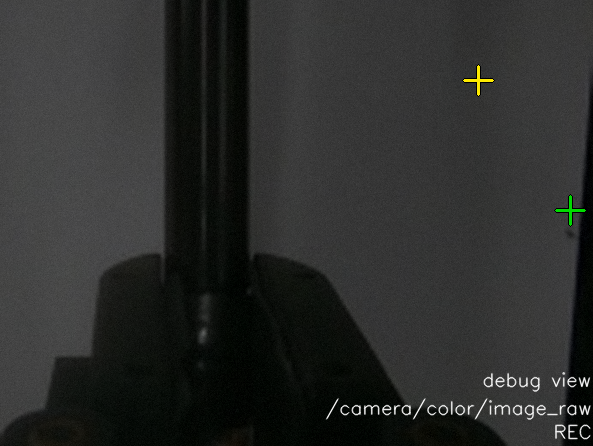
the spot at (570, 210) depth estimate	20.8cm.
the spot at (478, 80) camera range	21.3cm.
